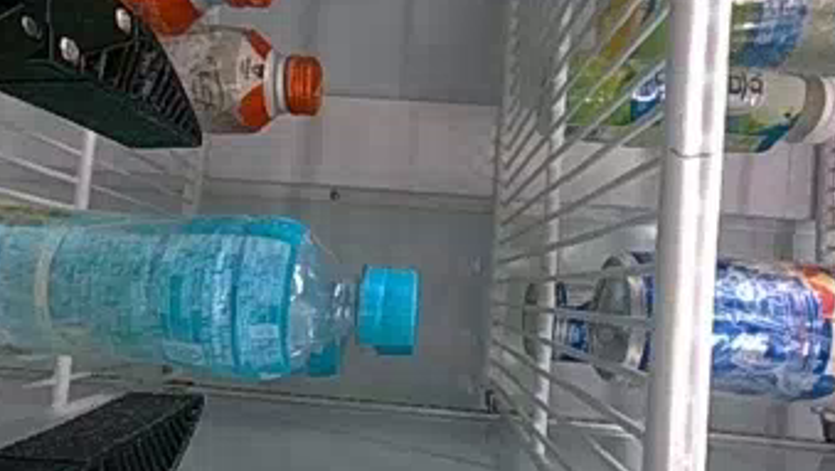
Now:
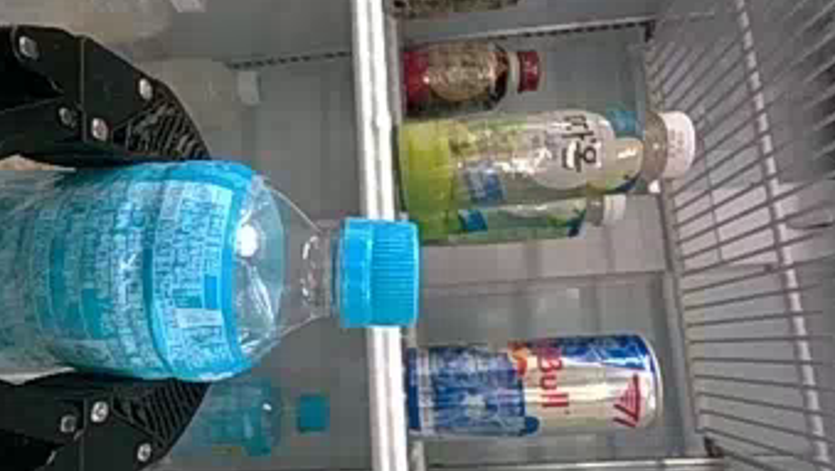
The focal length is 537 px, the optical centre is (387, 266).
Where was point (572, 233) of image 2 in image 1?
[763, 147]
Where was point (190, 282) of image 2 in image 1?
moved
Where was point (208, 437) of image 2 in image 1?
hidden
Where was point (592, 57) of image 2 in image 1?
out of view
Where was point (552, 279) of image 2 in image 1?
hidden
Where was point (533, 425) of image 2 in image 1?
[827, 388]
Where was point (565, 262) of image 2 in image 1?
hidden
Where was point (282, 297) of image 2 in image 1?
moved
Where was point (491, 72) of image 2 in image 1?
out of view
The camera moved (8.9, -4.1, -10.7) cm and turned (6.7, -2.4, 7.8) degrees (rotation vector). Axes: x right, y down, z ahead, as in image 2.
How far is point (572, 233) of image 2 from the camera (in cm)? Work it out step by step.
In image 1: (763, 147)
Lens distortion: small
Without the rotation = (763, 147) rotated by (-6.7, 2.4, -7.8) degrees = (772, 157)
Shift in x = 772 - 572 = 200 px
Pixels from centre = 772 - 387 = 385 px
Depth = (focal length * move right - pixels from centre * move ahead) / shift = (537 * 8.9 - 385 * (-10.7)) / 200 = (4779.3 - (-4119.5)) / 200 = 8898.8 / 200 = 44.5 cm
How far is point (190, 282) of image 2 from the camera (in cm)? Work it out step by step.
In image 1: it moved, so can't triangulate
Depth ~ 13.3 cm
